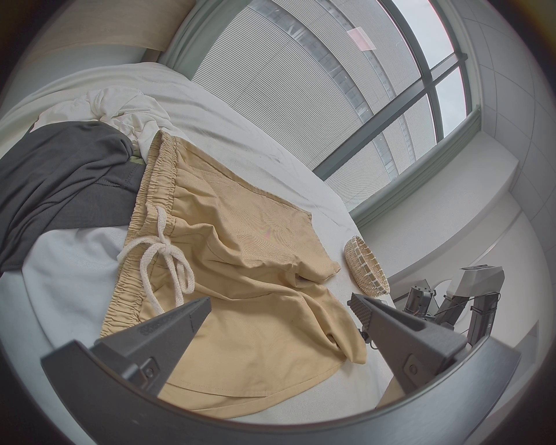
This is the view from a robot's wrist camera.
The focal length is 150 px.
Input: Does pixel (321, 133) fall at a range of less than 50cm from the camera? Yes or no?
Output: No
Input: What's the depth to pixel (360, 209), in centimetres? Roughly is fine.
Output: Depth: 168cm.
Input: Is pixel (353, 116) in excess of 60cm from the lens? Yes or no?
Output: Yes
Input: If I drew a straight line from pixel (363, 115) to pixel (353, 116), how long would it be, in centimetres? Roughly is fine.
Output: The distance is about 11cm.
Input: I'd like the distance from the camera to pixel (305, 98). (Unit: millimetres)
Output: Approximately 939mm.
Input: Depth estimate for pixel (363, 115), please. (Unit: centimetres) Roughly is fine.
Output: 108cm, roughly.
